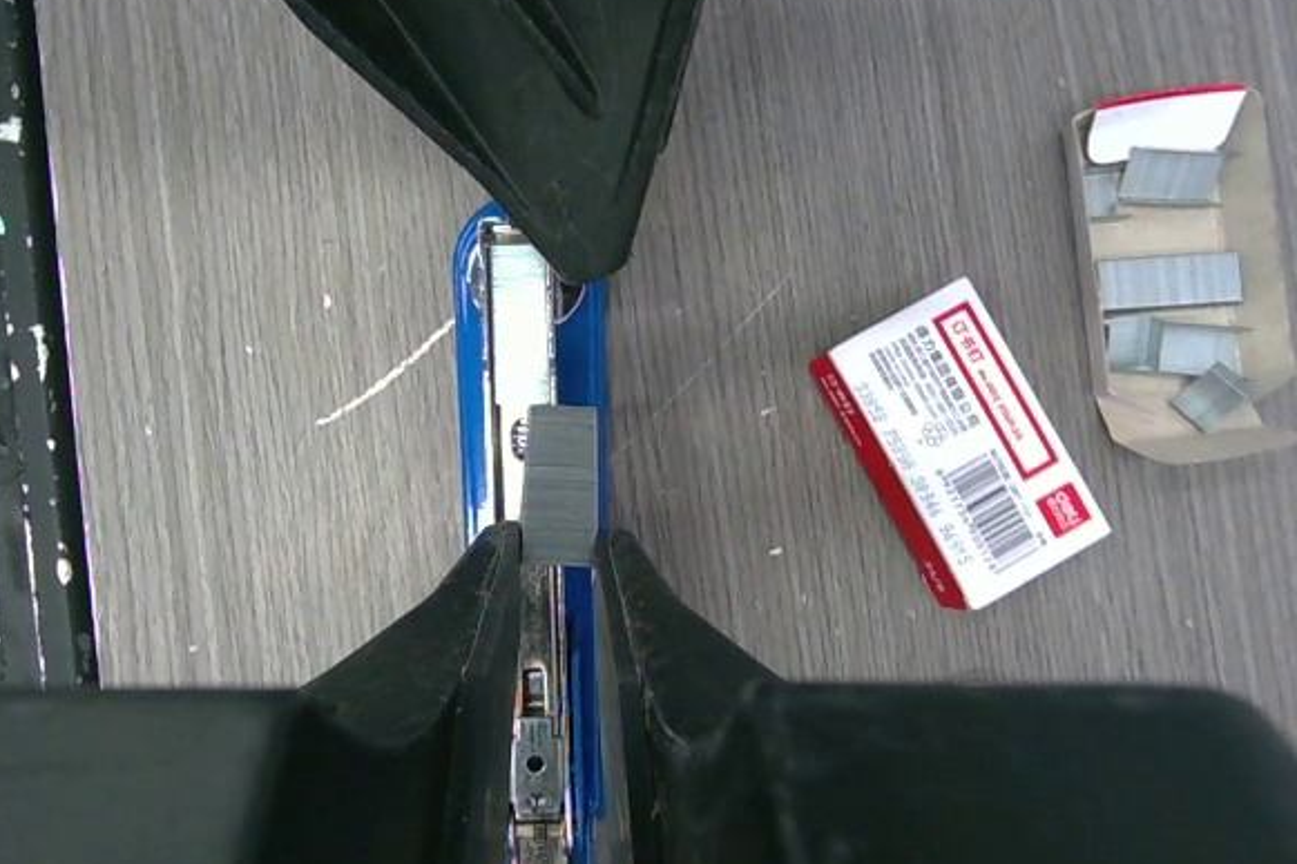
### Verify: width of the red-and-white cardboard box located at (981, 487) > 3 inches? Answer yes or no.
No

### Compute the real length of the red-and-white cardboard box located at (981, 487). In inches, please.
The overall length of the red-and-white cardboard box located at (981, 487) works out to 2.6 inches.

### Looking at this photo, what's the depth of the red-and-white cardboard box located at (981, 487)? In inches, please.
By my estimate, the red-and-white cardboard box located at (981, 487) is 7.8 inches from the camera.

